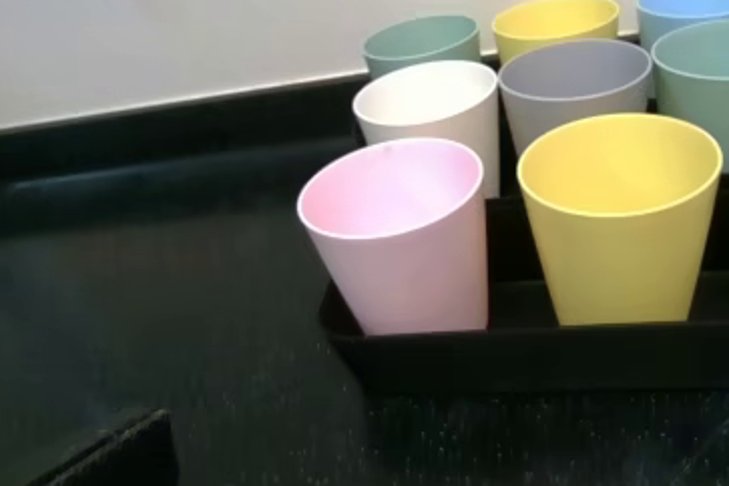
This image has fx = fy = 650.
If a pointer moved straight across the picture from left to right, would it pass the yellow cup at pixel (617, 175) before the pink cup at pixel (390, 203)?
no

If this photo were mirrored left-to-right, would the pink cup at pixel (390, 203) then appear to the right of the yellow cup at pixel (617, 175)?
yes

